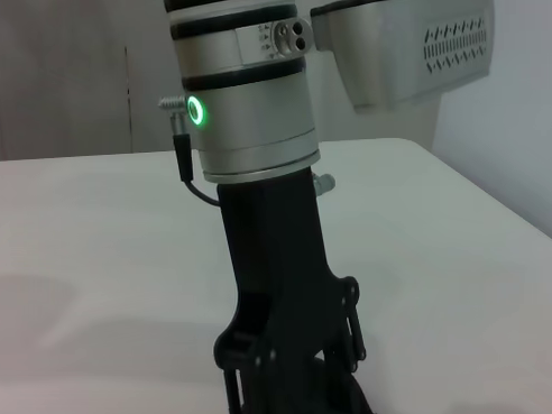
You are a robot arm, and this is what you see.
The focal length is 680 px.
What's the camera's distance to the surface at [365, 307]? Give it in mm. 506
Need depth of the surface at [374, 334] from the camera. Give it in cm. 48.0
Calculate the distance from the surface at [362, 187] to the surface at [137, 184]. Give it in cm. 22.7
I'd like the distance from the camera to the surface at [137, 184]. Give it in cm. 66.8
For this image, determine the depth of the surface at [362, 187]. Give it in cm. 70.2
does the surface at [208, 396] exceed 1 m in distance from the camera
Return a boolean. False
